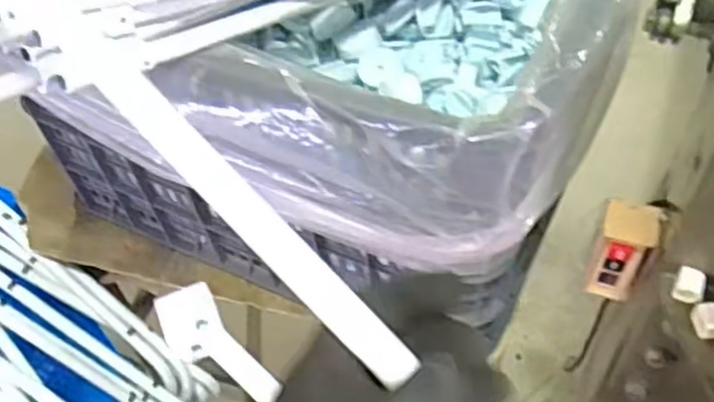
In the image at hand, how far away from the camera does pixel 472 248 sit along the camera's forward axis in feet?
2.014

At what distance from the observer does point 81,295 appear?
100.9 cm

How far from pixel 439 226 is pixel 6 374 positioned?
64.4cm

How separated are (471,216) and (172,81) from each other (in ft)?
0.865

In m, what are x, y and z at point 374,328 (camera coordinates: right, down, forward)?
(0.007, 0.049, 0.276)

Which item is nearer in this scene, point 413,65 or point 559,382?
point 413,65

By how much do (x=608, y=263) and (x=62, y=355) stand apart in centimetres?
70.3

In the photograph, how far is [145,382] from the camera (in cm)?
99.5

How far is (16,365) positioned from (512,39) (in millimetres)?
736

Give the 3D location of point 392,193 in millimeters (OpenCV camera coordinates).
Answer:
(29, -6, 597)

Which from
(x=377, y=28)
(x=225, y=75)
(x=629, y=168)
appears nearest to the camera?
(x=225, y=75)

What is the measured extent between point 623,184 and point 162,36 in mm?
1222

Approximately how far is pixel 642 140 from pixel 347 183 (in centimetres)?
106.3

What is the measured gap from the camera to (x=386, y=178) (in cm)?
58.5

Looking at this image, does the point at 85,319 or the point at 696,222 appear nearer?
the point at 696,222

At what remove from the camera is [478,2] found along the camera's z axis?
776 mm

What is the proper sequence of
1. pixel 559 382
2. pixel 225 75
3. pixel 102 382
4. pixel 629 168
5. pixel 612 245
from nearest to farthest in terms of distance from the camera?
pixel 225 75
pixel 612 245
pixel 102 382
pixel 559 382
pixel 629 168

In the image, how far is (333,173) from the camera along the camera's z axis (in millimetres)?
614

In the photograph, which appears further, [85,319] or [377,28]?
[85,319]

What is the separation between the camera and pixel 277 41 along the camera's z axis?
75.4cm

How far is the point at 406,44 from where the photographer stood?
78.7 cm

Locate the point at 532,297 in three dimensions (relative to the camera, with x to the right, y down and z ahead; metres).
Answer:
(0.416, 0.227, 1.723)

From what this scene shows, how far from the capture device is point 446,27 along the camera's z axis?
2.543 ft
